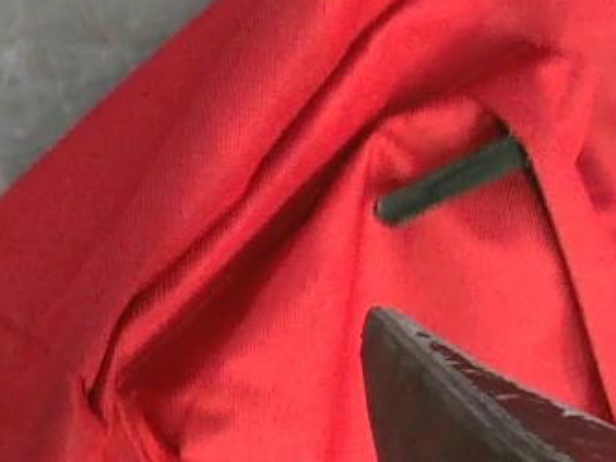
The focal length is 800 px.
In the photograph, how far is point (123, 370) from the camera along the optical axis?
0.624 feet

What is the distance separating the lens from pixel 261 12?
201 millimetres

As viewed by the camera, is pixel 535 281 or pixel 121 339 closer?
pixel 121 339

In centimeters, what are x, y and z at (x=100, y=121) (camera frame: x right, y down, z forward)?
(-5.4, -2.9, 20.4)

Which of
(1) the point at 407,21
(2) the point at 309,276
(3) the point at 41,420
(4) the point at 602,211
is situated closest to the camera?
(3) the point at 41,420

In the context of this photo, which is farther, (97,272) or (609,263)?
(609,263)

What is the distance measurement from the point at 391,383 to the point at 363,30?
12.1 centimetres

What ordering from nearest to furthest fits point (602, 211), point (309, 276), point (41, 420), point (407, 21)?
point (41, 420) < point (309, 276) < point (407, 21) < point (602, 211)

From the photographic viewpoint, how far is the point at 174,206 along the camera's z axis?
0.18 meters

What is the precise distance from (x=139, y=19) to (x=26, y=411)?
0.399 feet

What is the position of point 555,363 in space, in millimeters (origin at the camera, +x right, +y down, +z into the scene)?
(76, 42, 269)

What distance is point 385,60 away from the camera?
0.769 feet

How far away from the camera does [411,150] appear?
0.786ft

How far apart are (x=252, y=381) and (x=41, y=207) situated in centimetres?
7.3

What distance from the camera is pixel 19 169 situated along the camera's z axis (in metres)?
0.22

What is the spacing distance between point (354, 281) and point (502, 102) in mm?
69

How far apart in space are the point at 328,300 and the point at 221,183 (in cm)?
5.1

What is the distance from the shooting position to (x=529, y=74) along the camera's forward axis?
0.25 meters

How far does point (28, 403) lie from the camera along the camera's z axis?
0.18 metres

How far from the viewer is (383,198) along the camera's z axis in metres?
0.23

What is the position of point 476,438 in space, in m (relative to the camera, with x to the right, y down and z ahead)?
(0.020, 0.025, 0.101)

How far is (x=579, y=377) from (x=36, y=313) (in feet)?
0.58
